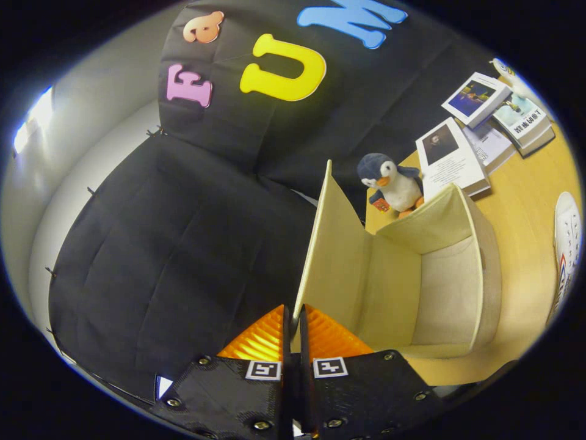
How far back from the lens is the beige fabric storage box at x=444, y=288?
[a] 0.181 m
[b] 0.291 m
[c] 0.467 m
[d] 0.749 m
b
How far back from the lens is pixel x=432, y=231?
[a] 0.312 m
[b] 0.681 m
a
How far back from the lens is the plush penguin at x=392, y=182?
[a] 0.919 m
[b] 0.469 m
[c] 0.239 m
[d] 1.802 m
b
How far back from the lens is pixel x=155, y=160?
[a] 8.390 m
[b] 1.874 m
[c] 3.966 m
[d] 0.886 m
d
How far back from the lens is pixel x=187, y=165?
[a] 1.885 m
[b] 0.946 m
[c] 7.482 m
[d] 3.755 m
b
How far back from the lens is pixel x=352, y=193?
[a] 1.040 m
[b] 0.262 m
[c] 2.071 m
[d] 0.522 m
a
